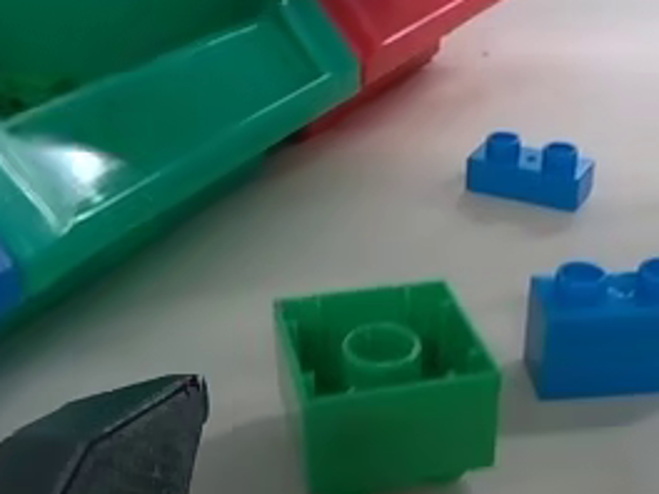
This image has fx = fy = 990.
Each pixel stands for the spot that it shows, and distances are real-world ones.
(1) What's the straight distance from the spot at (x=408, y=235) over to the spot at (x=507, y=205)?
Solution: Around 3.2cm.
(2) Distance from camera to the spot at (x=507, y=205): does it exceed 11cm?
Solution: Yes.
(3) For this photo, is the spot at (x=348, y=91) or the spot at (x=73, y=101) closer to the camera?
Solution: I'd say the spot at (x=73, y=101).
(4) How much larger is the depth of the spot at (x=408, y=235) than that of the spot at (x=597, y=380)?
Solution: The spot at (x=408, y=235) is farther by 6.6cm.
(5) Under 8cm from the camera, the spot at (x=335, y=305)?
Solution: No.
